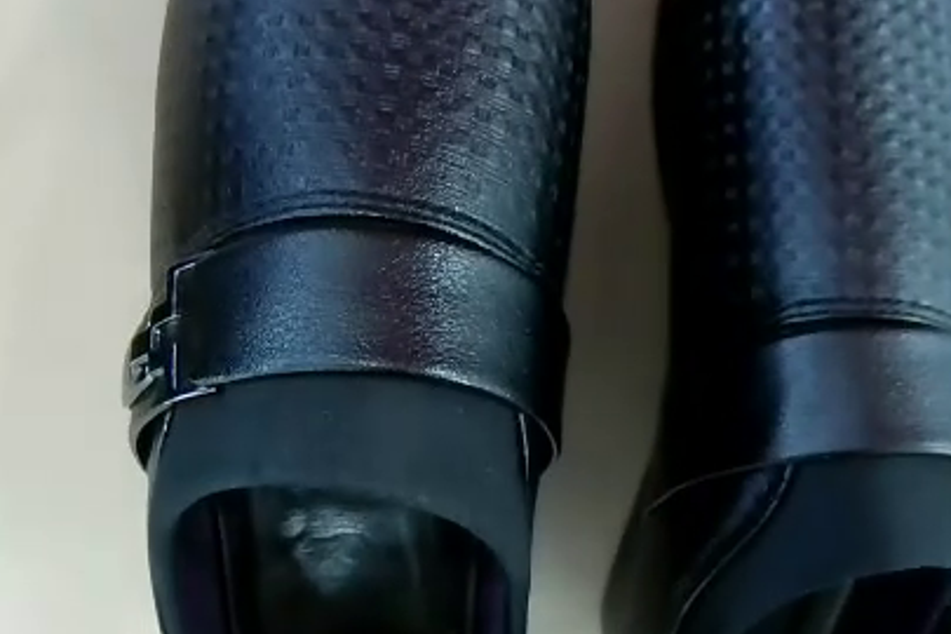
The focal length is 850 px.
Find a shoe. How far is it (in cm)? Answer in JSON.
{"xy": [351, 348], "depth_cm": 12.2}
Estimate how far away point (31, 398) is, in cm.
22.3
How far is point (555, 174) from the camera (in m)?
0.138
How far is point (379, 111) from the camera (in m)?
0.127
